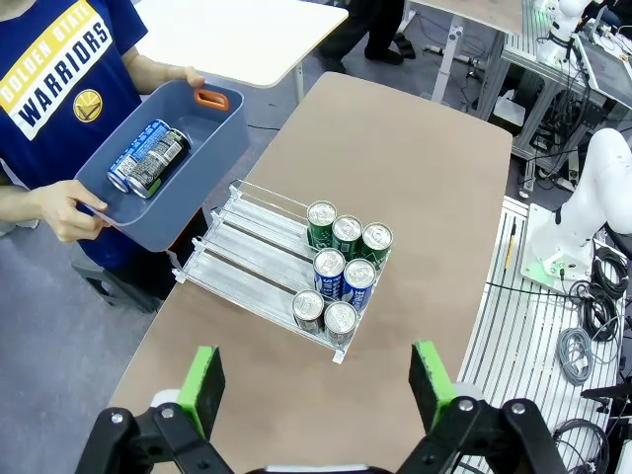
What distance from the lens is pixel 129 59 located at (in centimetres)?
61.1

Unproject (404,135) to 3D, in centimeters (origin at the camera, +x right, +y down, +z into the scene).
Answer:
(22.8, -27.0, 88.5)

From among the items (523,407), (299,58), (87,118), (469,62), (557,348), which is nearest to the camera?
(523,407)

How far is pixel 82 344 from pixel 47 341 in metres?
0.264

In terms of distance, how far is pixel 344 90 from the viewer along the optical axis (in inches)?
38.41

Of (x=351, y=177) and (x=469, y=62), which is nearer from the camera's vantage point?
(x=351, y=177)

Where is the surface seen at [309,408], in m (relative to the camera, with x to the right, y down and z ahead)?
(-0.014, 0.306, 0.595)

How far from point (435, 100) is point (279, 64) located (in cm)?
115.2

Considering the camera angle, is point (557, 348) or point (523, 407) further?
point (557, 348)

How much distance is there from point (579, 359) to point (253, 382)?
81.4 cm

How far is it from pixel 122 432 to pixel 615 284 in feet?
3.938

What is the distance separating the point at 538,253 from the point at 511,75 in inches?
68.35

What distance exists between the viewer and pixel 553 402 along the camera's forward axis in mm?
680

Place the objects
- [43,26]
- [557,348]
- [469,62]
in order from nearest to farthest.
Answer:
[43,26], [557,348], [469,62]

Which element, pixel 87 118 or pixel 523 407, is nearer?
pixel 523 407

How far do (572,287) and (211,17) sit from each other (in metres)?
1.624

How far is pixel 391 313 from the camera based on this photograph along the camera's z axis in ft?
2.210

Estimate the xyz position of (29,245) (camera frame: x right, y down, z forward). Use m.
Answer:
(-1.881, 0.041, 1.779)

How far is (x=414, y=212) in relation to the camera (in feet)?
2.545

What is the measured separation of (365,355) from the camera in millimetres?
637

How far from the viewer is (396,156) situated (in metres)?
0.852

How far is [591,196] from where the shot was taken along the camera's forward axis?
2.018 ft

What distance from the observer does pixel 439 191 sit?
80.3 cm
